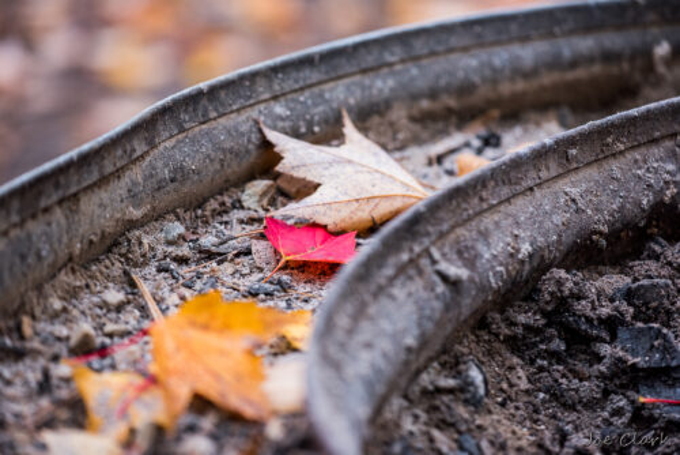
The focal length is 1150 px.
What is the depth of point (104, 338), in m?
0.427
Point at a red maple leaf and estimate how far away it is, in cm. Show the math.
Pixel: (308, 244)
Endpoints: (267, 237), (354, 249)
Span in the image = √((354 - 267)² + (249 - 237)²) = 88 px
Physical span ≈ 3.8 cm
Depth = focal length · physical span / span in the image = 1150 · 3.8 / 88 = 49.7 cm
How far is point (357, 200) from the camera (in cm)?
51.7
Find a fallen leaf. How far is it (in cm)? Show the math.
Pixel: (346, 180)
Endpoints: (263, 131), (426, 196)
Span in the image = √((426 - 263)² + (196 - 131)²) = 175 px
Physical span ≈ 8.1 cm
Depth = focal length · physical span / span in the image = 1150 · 8.1 / 175 = 53.2 cm
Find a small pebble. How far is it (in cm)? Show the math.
Pixel: (475, 383)
Endpoints: (472, 360), (478, 406)
Span in the image = √((478 - 472)² + (406 - 360)²) = 46 px
Physical span ≈ 1.7 cm
Depth = focal length · physical span / span in the image = 1150 · 1.7 / 46 = 42.5 cm
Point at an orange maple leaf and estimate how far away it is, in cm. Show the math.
Pixel: (219, 353)
Endpoints: (154, 375), (309, 323)
Span in the image = √((309 - 154)² + (375 - 323)²) = 163 px
Physical span ≈ 5.7 cm
Depth = focal length · physical span / span in the image = 1150 · 5.7 / 163 = 40.2 cm
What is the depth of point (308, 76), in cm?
57.6
